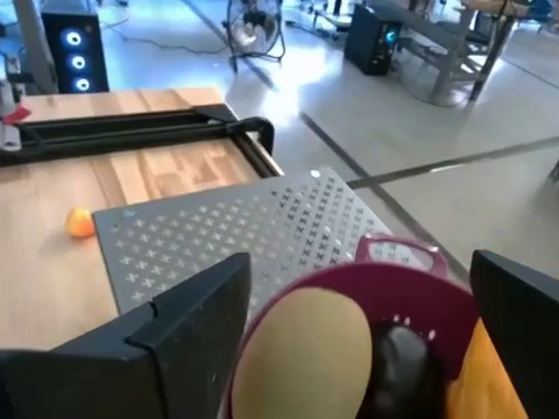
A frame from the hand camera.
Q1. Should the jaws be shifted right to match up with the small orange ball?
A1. No

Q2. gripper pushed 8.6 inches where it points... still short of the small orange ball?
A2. Yes

